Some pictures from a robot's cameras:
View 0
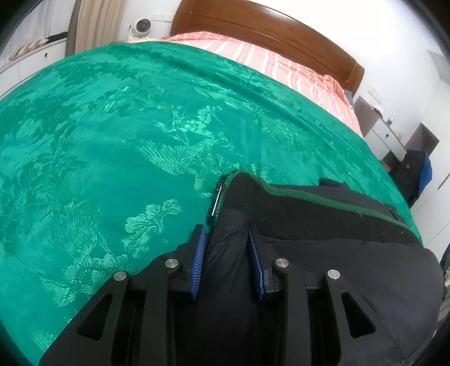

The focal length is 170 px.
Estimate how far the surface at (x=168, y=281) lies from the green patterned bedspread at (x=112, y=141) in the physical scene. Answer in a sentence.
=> In the real scene, the green patterned bedspread at (x=112, y=141) and the surface at (x=168, y=281) are separated by 14.7 cm, point to point.
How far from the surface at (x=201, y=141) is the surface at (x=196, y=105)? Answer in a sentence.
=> The direct distance between the surface at (x=196, y=105) and the surface at (x=201, y=141) works out to 8.4 cm.
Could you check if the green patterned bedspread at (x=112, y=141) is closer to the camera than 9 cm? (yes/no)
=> No
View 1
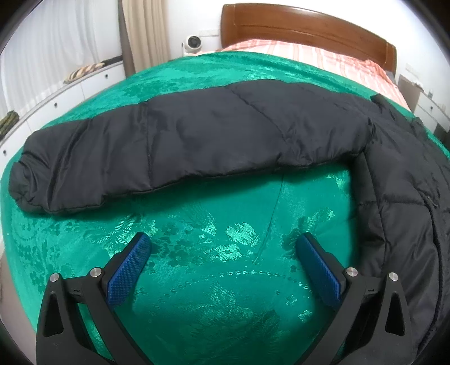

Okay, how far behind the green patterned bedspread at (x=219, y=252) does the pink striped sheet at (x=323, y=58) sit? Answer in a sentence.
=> The distance from the camera to the pink striped sheet at (x=323, y=58) minus the distance to the green patterned bedspread at (x=219, y=252) comes out to 83.8 cm.
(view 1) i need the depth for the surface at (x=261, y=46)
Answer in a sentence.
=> The surface at (x=261, y=46) has a depth from the camera of 112.0 cm.
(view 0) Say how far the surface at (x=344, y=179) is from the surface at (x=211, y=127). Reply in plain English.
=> Straight-line distance, the surface at (x=344, y=179) to the surface at (x=211, y=127): 27.3 cm.
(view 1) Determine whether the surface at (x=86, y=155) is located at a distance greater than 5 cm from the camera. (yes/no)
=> Yes
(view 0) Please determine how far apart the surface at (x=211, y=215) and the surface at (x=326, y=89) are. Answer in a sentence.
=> The distance of the surface at (x=211, y=215) from the surface at (x=326, y=89) is about 158.7 cm.
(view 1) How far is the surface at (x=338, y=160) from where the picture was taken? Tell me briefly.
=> The depth at the surface at (x=338, y=160) is 12.4 cm.
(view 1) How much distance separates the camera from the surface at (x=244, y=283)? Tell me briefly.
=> The surface at (x=244, y=283) sits 8.5 cm from the camera.
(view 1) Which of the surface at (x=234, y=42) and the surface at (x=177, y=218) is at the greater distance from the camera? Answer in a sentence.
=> Depth comparison of the surface at (x=234, y=42) and the surface at (x=177, y=218): the farther is the surface at (x=234, y=42).
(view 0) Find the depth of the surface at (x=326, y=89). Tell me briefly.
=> The depth of the surface at (x=326, y=89) is 113.1 cm.
